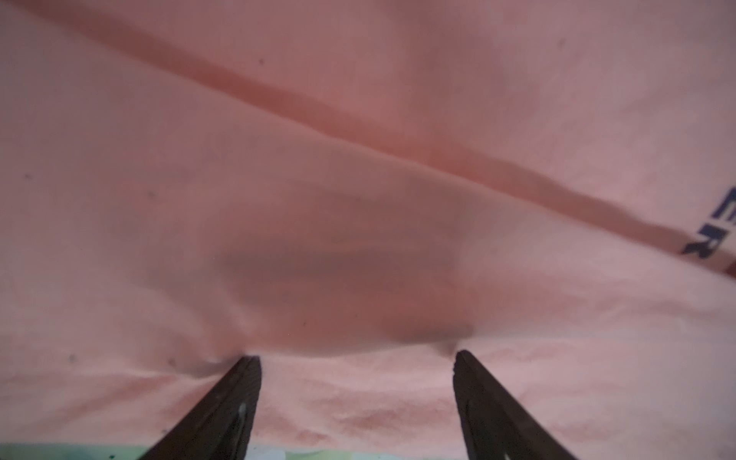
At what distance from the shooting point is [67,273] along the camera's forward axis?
79 millimetres

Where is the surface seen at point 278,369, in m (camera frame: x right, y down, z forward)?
(-0.031, 0.054, 0.100)

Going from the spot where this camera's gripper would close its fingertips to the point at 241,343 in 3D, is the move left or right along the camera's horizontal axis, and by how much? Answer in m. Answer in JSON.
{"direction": "left", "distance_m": 0.042}

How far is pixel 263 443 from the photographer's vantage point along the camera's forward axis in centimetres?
11.9

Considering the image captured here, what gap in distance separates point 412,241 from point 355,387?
0.219 ft

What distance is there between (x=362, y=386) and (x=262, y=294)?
0.058 m

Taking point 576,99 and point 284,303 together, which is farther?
point 284,303

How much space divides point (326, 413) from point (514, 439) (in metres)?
0.079

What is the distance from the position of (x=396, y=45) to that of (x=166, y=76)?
0.055 m

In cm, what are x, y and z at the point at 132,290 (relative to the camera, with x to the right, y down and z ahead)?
(-7.3, 2.1, 8.3)

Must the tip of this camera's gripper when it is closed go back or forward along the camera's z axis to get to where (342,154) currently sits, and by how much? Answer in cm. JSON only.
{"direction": "back", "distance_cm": 2.2}

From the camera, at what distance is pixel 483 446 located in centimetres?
7.9

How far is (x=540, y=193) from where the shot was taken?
7.8 centimetres

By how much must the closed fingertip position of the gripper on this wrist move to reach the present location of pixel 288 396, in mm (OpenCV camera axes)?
(-28, 17, 13)

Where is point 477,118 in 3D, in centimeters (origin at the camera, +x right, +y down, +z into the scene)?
(3.2, -2.6, 6.9)

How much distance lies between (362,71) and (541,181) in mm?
60

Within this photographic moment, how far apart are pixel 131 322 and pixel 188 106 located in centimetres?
7.3

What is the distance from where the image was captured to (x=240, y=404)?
80mm

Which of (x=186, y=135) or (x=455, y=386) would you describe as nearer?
(x=186, y=135)

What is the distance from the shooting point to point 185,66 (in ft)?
0.199

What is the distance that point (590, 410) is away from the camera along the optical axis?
4.90 inches

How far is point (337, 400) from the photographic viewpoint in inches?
4.37

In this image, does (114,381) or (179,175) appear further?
(114,381)

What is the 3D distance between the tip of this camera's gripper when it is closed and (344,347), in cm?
0.9

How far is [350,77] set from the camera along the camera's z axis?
0.064 meters
